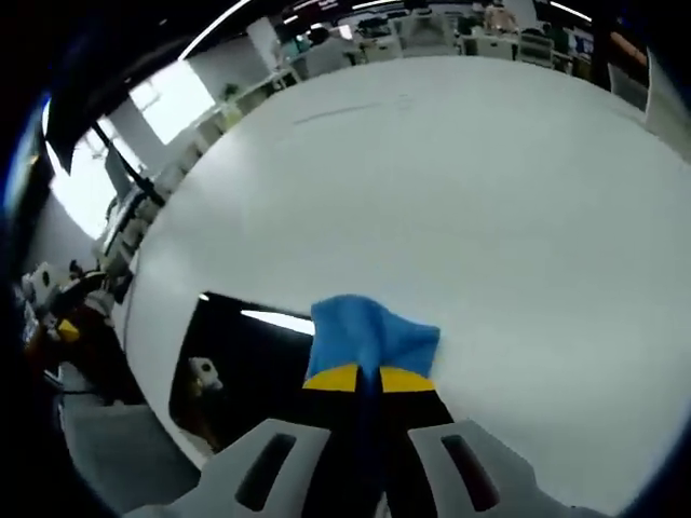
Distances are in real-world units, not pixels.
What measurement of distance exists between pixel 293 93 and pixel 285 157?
21.50 inches

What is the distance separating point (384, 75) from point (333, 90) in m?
0.15

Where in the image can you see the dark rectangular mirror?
(242, 362)

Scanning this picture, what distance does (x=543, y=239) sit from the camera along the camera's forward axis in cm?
13.1

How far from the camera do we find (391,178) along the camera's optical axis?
0.687ft

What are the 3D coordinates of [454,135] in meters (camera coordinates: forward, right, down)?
(0.223, 0.118, -0.154)

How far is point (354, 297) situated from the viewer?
132 mm

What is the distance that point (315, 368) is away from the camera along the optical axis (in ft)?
0.38

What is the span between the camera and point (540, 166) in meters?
0.17

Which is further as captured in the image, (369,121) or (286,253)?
(369,121)

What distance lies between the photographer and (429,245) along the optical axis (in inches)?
6.29

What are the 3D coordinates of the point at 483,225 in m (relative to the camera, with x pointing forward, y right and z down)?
(0.154, 0.098, -0.030)

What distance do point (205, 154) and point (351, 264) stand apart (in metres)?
0.73

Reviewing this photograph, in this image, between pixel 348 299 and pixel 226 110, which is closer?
pixel 348 299

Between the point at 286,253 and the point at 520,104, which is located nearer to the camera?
the point at 286,253

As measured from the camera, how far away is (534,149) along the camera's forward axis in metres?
0.18

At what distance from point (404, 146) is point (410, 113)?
0.10m

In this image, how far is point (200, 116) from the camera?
295.8 centimetres
